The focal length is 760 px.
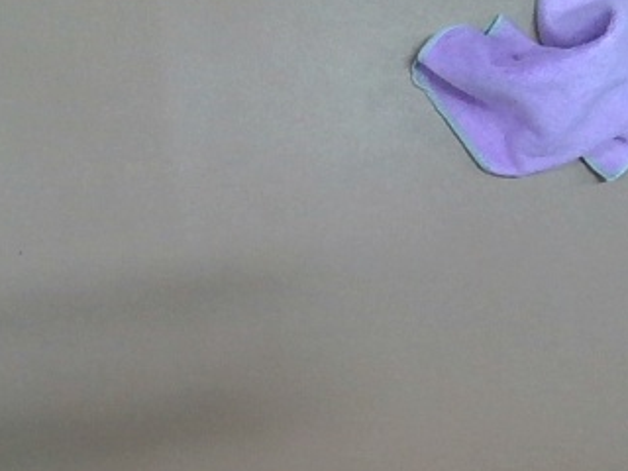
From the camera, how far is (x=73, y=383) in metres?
0.612

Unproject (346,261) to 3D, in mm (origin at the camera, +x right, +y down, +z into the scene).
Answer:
(26, 22, 604)

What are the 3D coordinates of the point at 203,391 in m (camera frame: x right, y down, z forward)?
(-0.090, 0.128, 0.613)

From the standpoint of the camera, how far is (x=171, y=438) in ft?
2.020

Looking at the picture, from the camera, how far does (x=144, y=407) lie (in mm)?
613

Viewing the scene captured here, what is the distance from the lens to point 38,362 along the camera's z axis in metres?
0.610

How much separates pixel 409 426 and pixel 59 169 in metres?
0.345

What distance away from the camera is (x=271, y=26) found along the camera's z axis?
589mm

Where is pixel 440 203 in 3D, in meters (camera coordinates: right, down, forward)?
(0.099, -0.024, 0.600)

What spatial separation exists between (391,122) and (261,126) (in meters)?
0.099

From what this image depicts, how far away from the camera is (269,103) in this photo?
23.36 inches

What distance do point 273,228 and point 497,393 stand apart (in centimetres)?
22.7

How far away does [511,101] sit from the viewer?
0.581m

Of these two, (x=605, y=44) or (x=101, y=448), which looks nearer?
(x=605, y=44)

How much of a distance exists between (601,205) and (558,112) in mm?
82

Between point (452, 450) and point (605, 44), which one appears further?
point (452, 450)

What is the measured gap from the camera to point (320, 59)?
59.1 centimetres

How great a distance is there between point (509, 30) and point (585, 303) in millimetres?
221

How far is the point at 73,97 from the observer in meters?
0.592

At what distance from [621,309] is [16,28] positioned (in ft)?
1.693
